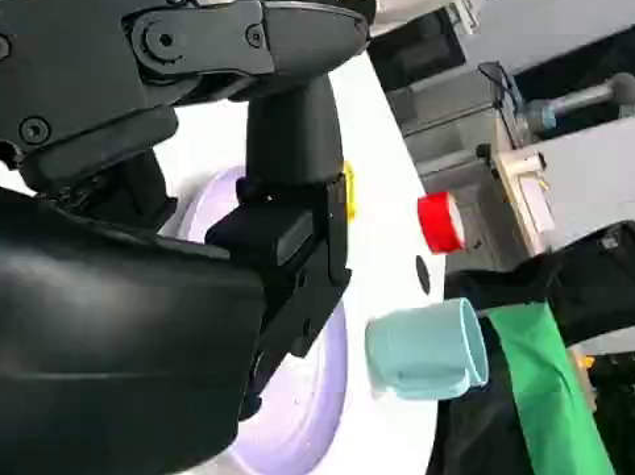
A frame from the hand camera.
hey, in this photo is the mug on the left or right side of the plate at (303, 409)?
Right
is the mug too wide for a gripper opening of 7 cm? Return a boolean.
True
